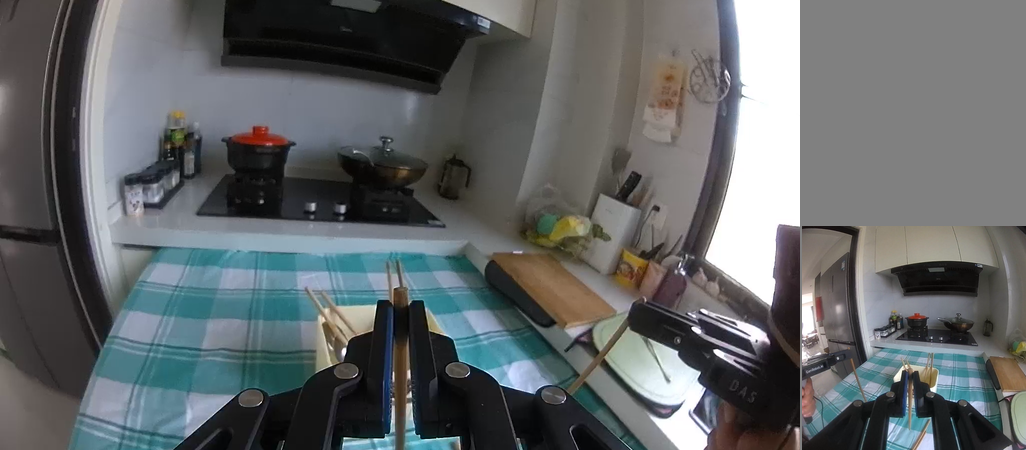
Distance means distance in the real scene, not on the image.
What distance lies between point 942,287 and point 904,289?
46.1 centimetres

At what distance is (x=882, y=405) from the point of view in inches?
2.44

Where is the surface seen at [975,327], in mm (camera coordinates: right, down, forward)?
(768, -146, 1163)

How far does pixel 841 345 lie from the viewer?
45.09 inches

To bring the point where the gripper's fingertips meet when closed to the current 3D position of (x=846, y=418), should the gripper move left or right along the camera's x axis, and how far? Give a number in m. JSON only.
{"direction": "left", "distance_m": 0.040}

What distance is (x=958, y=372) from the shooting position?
1.882ft

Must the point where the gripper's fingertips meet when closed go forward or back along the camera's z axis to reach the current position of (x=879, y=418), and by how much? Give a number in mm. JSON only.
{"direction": "back", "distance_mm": 76}

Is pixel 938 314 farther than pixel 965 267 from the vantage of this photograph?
Yes

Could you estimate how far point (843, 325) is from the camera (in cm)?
100.0

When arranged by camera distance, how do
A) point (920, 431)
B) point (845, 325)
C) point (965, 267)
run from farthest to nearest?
point (845, 325)
point (965, 267)
point (920, 431)

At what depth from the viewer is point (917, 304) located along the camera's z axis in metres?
1.332

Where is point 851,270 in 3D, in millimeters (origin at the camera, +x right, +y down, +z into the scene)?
(-582, -667, 730)

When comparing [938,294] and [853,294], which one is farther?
[938,294]

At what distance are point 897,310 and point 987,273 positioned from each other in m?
1.308

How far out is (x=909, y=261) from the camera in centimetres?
81.9

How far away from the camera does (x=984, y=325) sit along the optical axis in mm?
1111

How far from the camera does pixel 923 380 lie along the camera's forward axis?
1.506 ft

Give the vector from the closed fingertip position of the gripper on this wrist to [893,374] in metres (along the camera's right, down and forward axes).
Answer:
(-0.118, 0.171, 0.467)

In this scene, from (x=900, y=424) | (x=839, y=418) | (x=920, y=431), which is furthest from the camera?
(x=900, y=424)

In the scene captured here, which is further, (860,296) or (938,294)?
(938,294)

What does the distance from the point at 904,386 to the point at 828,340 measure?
180.5cm

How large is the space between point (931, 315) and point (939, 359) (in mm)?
729

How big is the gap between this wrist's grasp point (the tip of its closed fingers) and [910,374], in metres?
0.011

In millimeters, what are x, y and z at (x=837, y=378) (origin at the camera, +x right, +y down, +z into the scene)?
(-1498, 772, 1565)

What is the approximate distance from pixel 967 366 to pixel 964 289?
2.777 feet

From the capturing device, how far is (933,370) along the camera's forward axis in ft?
1.423

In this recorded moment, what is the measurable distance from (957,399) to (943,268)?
1047 mm
